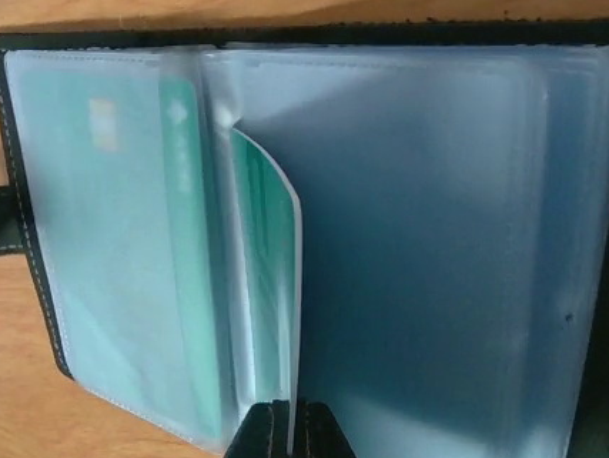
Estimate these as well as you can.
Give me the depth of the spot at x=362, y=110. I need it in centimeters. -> I'd say 8.9 cm.
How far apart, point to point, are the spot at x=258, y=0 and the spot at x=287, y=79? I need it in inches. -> It's about 0.8 in.
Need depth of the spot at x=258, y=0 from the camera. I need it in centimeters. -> It's about 10.3 cm away.
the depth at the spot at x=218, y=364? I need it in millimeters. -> I'd estimate 125 mm.
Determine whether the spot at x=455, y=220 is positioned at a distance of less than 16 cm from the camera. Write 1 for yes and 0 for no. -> 1
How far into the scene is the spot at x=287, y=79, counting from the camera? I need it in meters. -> The spot at x=287, y=79 sits about 0.095 m away.
